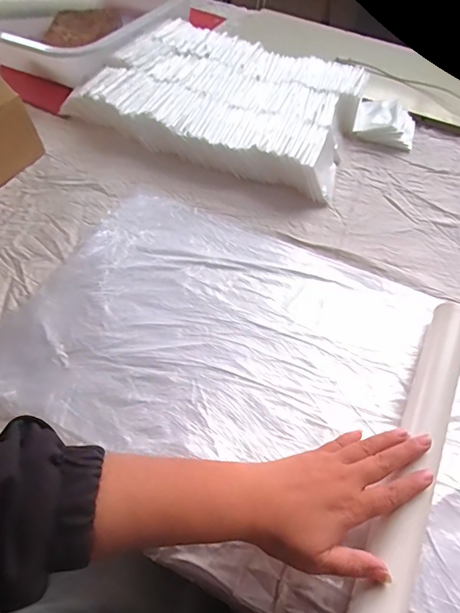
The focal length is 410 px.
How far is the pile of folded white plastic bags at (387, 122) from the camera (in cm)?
65.6
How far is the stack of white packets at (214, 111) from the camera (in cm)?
63.3
